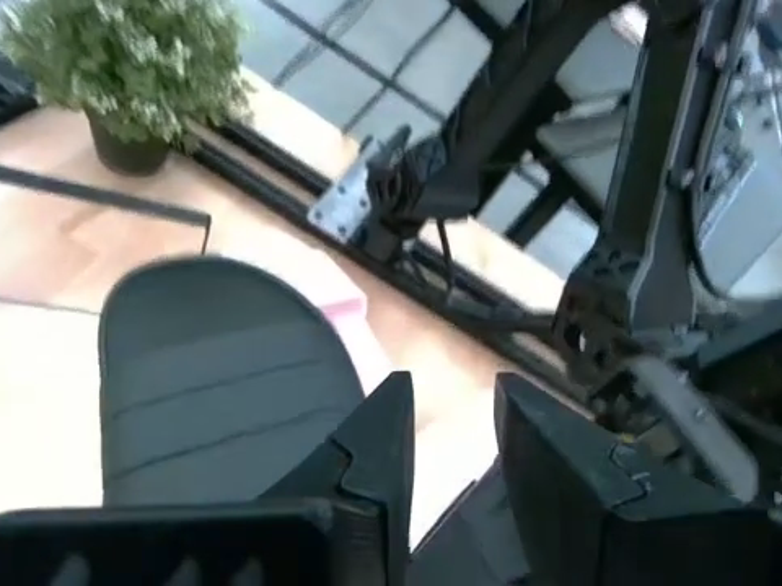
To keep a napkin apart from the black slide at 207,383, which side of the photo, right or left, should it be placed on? Right.
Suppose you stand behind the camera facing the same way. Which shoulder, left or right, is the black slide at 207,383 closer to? Left.
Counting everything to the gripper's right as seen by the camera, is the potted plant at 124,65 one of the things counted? No.
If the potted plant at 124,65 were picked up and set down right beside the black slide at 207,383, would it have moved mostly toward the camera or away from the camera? Toward the camera.
